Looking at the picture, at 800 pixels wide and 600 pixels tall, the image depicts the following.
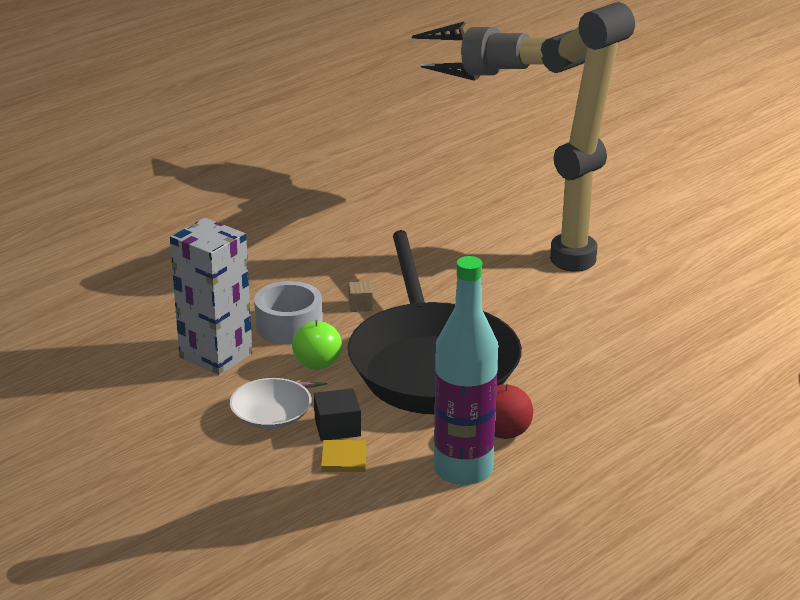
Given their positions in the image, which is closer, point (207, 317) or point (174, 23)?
point (207, 317)

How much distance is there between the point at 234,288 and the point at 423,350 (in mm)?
287

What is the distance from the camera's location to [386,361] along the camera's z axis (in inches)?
88.42

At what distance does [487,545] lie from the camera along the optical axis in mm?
1913

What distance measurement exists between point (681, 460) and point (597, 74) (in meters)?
0.585

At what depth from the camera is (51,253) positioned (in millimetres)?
2513

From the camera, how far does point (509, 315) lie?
2360mm

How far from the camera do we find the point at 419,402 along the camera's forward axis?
211.7cm

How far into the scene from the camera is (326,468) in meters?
2.032

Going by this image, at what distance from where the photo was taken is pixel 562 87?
307.1 centimetres

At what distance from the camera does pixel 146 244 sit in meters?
2.538

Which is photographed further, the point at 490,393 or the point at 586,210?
the point at 586,210

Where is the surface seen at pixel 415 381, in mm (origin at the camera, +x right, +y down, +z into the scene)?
(21, 112, 2203)

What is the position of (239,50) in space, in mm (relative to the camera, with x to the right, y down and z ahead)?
(-323, -502, 3222)

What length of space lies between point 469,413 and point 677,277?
2.066 ft

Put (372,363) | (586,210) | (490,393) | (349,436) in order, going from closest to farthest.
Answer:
(490,393)
(349,436)
(372,363)
(586,210)

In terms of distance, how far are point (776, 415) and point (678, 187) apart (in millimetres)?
667

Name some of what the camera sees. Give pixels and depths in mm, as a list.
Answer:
- box (211, 295): 2156 mm
